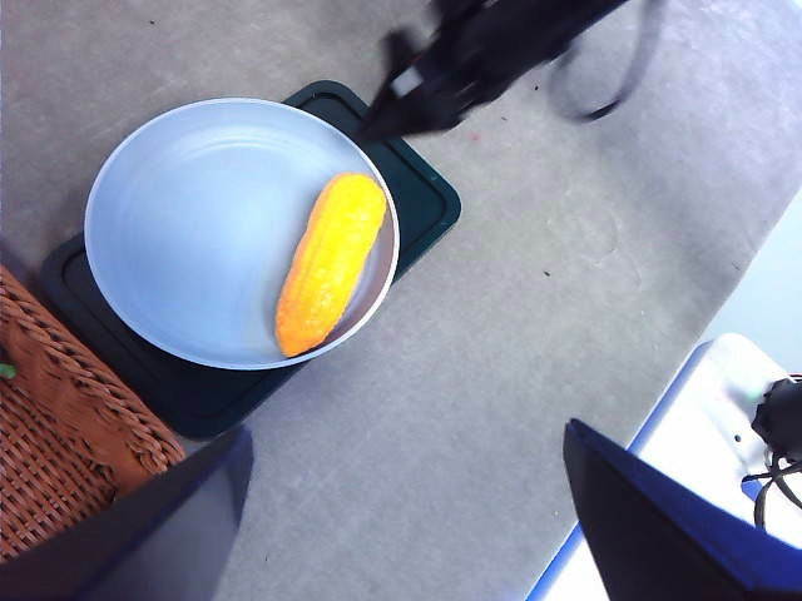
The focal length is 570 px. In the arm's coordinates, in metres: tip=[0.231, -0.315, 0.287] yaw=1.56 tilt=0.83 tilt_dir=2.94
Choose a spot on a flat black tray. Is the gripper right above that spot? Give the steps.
Flat black tray: at (426, 187)
Going straight down, the gripper lands at: (330, 529)
Offset right in the picture ≈ 0.062 m
Offset up in the picture ≈ 0.256 m
Picture right, in the arm's axes = (cos(yaw), sin(yaw)) = (cos(1.56), sin(1.56)) = (0.011, 1.000)
Picture up, in the arm's axes = (-sin(yaw), cos(yaw)) = (-1.000, 0.011)
Move = offset right × picture right + offset up × picture up = 0.062 × (0.011, 1.000) + 0.256 × (-1.000, 0.011) = (-0.255, 0.065) m
New position = tip + move = (0.231, -0.315) + (-0.255, 0.065) = (-0.024, -0.250) m
Distance to move = √((-0.255)² + 0.065²) = 0.263 m
Lined up (within 0.02 m)? 0.263 ≥ 0.02, so no
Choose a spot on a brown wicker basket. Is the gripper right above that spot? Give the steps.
Brown wicker basket: at (52, 438)
Going straight down, the gripper lands at: (330, 529)
Offset right in the picture ≈ -0.165 m
Offset up in the picture ≈ 0.047 m
Picture right, in the arm's axes = (cos(yaw), sin(yaw)) = (cos(1.56), sin(1.56)) = (0.011, 1.000)
Picture up, in the arm's axes = (-sin(yaw), cos(yaw)) = (-1.000, 0.011)
Move = offset right × picture right + offset up × picture up = -0.165 × (0.011, 1.000) + 0.047 × (-1.000, 0.011) = (-0.049, -0.164) m
New position = tip + move = (0.231, -0.315) + (-0.049, -0.164) = (0.182, -0.479) m
Distance to move = √((-0.049)² + (-0.164)²) = 0.171 m
Lined up (within 0.02 m)? 0.171 ≥ 0.02, so no
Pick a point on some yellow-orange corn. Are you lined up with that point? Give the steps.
Yellow-orange corn: at (330, 259)
Going straight down, the gripper lands at: (330, 529)
Offset right in the picture ≈ -0.014 m
Offset up in the picture ≈ 0.154 m
Picture right, in the arm's axes = (cos(yaw), sin(yaw)) = (cos(1.56), sin(1.56)) = (0.011, 1.000)
Picture up, in the arm's axes = (-sin(yaw), cos(yaw)) = (-1.000, 0.011)
Move = offset right × picture right + offset up × picture up = -0.014 × (0.011, 1.000) + 0.154 × (-1.000, 0.011) = (-0.154, -0.012) m
New position = tip + move = (0.231, -0.315) + (-0.154, -0.012) = (0.077, -0.327) m
Distance to move = √((-0.154)² + (-0.012)²) = 0.154 m
Lined up (within 0.02 m)? 0.154 ≥ 0.02, so no
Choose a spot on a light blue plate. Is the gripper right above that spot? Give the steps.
Light blue plate: at (199, 224)
Going straight down, the gripper lands at: (330, 529)
Offset right in the picture ≈ -0.103 m
Offset up in the picture ≈ 0.197 m
Picture right, in the arm's axes = (cos(yaw), sin(yaw)) = (cos(1.56), sin(1.56)) = (0.011, 1.000)
Picture up, in the arm's axes = (-sin(yaw), cos(yaw)) = (-1.000, 0.011)
Move = offset right × picture right + offset up × picture up = -0.103 × (0.011, 1.000) + 0.197 × (-1.000, 0.011) = (-0.198, -0.101) m
New position = tip + move = (0.231, -0.315) + (-0.198, -0.101) = (0.033, -0.416) m
Distance to move = √((-0.198)² + (-0.101)²) = 0.222 m
Lined up (within 0.02 m)? 0.222 ≥ 0.02, so no
